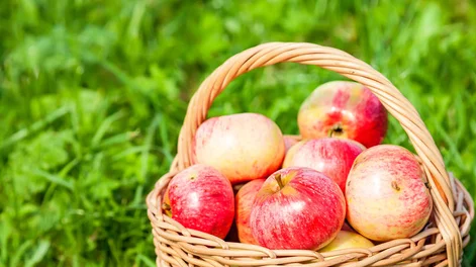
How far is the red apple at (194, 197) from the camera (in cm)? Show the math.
Edges: (164, 193), (235, 215)
Actual size ≈ 5.8 cm
Size in pixels = sqrt((235 - 164)^2 + (215 - 193)^2) = 74 px
Focal length ≈ 1480 px
Depth = focal length * actual size / size in pixels = 1480 * 5.8 / 74 = 116.0 cm
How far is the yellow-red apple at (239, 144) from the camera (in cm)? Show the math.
Edges: (193, 148), (285, 148)
Actual size ≈ 7.5 cm
Size in pixels = 285 - 193 = 92 px
Depth = focal length * actual size / size in pixels = 1480 * 7.5 / 92 = 120.7 cm
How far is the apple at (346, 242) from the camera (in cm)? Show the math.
Edges: (319, 250), (374, 245)
Actual size ≈ 4.3 cm
Size in pixels = sqrt((374 - 319)^2 + (250 - 245)^2) = 55 px
Depth = focal length * actual size / size in pixels = 1480 * 4.3 / 55 = 115.7 cm
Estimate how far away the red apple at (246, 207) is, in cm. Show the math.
Edges: (253, 180), (245, 243)
Actual size ≈ 5.1 cm
Size in pixels = sqrt((253 - 245)^2 + (243 - 180)^2) = 64 px
Depth = focal length * actual size / size in pixels = 1480 * 5.1 / 64 = 117.9 cm
